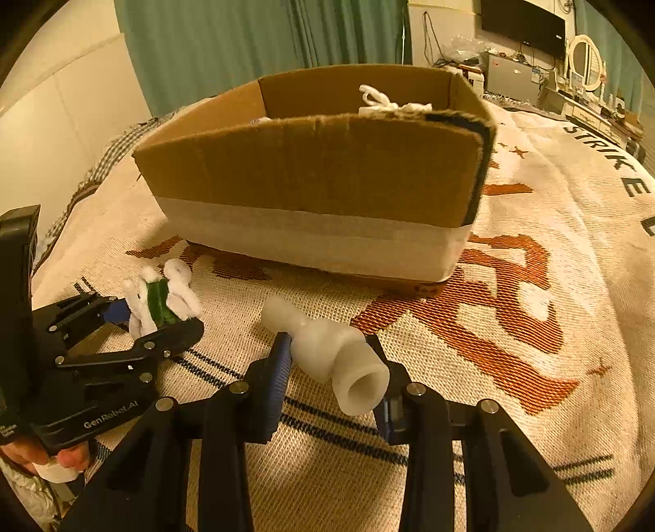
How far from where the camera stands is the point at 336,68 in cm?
19.3

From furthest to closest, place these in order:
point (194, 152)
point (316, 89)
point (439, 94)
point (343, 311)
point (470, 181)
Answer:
point (316, 89), point (439, 94), point (343, 311), point (194, 152), point (470, 181)

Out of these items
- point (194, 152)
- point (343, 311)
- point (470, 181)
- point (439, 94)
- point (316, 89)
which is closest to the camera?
point (470, 181)

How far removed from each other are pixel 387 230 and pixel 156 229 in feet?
0.856

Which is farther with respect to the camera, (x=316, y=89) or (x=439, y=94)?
(x=316, y=89)

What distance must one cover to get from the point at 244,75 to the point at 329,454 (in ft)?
5.656

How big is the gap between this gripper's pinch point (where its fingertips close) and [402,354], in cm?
4.1

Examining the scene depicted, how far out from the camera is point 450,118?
0.214 ft

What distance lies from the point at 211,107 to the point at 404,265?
0.712 feet

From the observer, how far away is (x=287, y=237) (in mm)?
135

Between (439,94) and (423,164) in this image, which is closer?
(423,164)

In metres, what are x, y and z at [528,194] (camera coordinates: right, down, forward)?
(0.205, -0.081, 0.186)

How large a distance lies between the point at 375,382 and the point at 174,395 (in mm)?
136

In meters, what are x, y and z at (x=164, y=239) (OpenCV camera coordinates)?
(-0.178, -0.039, 0.234)

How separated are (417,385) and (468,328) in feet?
0.255

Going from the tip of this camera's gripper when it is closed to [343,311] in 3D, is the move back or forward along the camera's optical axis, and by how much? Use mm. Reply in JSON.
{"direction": "forward", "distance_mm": 23}

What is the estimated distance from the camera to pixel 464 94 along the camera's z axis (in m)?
0.122

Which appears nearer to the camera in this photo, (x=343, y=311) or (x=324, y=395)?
(x=324, y=395)

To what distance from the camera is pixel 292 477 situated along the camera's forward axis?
0.098 meters

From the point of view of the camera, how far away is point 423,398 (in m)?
0.071

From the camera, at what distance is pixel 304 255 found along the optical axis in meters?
0.143

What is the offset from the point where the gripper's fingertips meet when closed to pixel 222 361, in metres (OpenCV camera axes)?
(-0.068, 0.019, 0.016)

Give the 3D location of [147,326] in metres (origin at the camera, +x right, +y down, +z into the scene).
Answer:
(-0.121, 0.035, 0.136)

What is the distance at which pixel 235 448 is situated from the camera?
50 mm

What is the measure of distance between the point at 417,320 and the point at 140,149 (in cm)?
21.1

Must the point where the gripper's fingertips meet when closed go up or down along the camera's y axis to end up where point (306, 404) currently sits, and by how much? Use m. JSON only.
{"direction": "down", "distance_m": 0.034}

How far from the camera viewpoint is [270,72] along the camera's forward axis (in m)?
1.308
